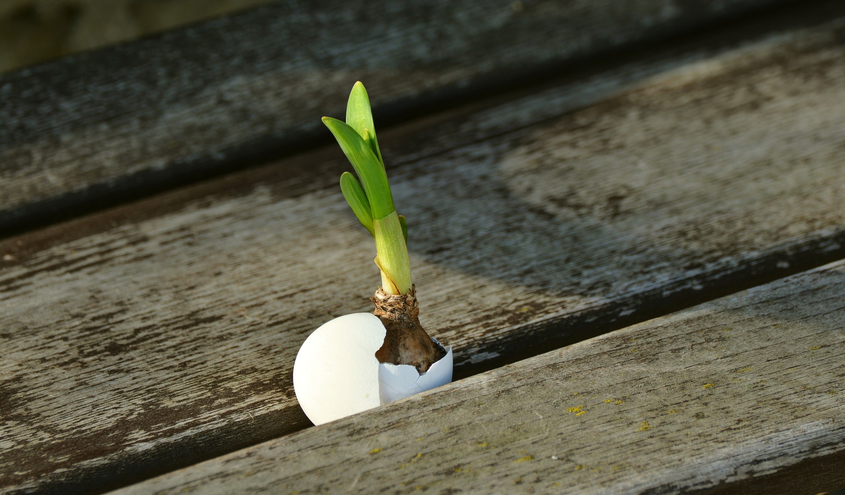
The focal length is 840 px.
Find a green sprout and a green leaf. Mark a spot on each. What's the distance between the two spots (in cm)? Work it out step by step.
Green sprout: at (372, 191), depth ≈ 28.7 cm
Green leaf: at (364, 167), depth ≈ 28.2 cm
Difference in the image plane ≈ 0.8 cm
Depth difference = 28.7 − 28.2 = 0.5 cm
Straight-line distance = √(difference in the image plane² + depth difference²) = √(0.8² + 0.5²) = 0.9 cm
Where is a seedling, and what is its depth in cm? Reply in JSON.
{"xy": [385, 298], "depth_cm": 30.4}
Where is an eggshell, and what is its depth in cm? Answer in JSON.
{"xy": [354, 370], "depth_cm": 30.0}
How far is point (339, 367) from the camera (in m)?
0.30
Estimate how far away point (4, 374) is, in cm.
34.0
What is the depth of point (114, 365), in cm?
33.9
